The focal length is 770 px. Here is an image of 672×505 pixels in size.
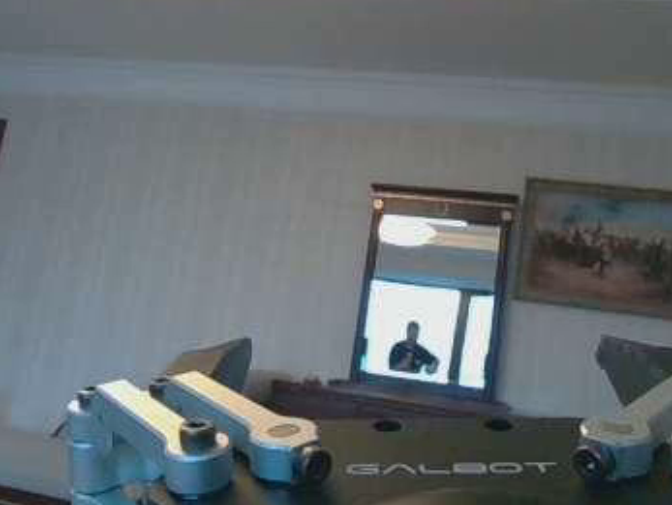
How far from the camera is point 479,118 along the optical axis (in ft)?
12.735

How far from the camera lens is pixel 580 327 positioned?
359.6 cm

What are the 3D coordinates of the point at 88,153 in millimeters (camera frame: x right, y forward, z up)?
(-1433, 4488, 581)

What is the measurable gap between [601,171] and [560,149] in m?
0.226

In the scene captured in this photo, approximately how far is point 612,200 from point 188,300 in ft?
7.373

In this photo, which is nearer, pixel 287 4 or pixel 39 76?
pixel 287 4

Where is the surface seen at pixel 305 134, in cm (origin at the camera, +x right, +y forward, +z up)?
(-16.6, 413.0, 64.6)

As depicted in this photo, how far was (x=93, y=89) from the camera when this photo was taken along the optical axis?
454.8 centimetres

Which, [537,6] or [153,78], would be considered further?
[153,78]

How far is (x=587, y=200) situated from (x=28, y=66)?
3.406m

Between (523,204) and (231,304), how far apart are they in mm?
1600

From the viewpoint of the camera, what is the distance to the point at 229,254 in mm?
4144

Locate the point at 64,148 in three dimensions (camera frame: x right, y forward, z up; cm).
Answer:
(-158.5, 453.8, 62.1)

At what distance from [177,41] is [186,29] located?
7.66 inches

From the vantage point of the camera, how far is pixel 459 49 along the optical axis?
355.6 centimetres

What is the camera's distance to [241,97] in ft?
14.019

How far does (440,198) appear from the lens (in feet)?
12.490

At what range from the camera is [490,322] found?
3.685m

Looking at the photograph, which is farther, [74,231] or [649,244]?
[74,231]

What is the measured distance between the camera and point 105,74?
14.895 feet

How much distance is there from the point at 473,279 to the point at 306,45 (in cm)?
143.9
